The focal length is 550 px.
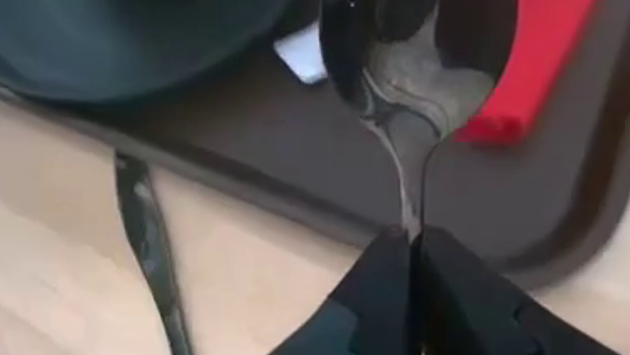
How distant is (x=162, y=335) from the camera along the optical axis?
11.54 inches

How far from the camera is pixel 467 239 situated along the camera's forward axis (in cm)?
27.1

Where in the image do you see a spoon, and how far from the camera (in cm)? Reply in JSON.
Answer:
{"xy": [421, 9], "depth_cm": 10.9}

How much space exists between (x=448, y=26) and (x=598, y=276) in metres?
0.20

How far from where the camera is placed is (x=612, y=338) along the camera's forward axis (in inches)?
9.59

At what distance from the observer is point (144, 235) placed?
0.32 m

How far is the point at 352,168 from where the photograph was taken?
0.30 metres

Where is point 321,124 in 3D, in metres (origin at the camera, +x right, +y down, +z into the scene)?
(0.005, -0.030, 0.314)

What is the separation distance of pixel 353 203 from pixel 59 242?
0.17 metres

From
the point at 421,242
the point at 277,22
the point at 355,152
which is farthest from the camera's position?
the point at 277,22

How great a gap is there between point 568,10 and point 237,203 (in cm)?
21.1

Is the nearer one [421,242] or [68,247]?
[421,242]

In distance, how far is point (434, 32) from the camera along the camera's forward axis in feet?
0.36

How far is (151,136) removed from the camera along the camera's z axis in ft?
1.10

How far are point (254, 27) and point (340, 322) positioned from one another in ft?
0.90

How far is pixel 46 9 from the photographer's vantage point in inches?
14.36

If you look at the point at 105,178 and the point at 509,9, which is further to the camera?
the point at 105,178

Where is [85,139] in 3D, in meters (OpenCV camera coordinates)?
(-0.138, -0.023, 0.345)
